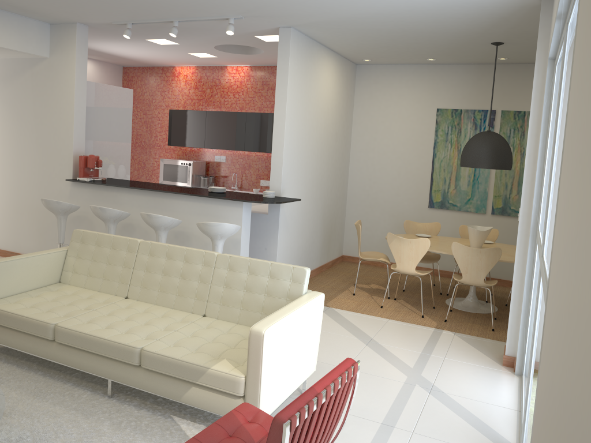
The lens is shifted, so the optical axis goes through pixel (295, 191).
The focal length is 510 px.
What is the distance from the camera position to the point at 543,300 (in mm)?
2558

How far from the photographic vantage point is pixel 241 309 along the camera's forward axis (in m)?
3.88

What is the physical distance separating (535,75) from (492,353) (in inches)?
100

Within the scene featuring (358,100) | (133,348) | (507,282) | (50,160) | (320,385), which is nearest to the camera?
(320,385)

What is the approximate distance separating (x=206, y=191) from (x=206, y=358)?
3.15m

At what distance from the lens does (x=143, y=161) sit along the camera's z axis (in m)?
10.1

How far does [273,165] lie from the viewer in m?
6.10

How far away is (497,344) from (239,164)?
547 centimetres

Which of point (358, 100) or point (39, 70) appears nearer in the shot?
point (39, 70)

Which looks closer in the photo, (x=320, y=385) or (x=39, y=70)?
(x=320, y=385)

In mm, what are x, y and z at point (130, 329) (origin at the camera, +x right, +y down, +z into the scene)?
(-1178, 986, 3640)

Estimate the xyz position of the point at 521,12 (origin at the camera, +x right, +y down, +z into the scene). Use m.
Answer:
(2.11, -1.67, 4.76)

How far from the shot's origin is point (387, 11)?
5035mm

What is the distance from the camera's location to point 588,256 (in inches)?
22.1

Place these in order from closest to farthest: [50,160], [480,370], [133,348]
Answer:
[133,348]
[480,370]
[50,160]

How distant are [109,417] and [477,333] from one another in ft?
12.2

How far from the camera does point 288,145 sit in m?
6.13

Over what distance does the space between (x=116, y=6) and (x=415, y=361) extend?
4720 mm

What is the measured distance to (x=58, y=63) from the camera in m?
6.60

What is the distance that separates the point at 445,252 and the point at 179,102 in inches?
233

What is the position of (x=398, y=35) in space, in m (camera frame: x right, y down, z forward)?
(1.21, -1.83, 6.01)

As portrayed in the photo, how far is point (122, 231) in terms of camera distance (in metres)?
6.30

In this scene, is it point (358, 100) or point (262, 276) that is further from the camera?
point (358, 100)
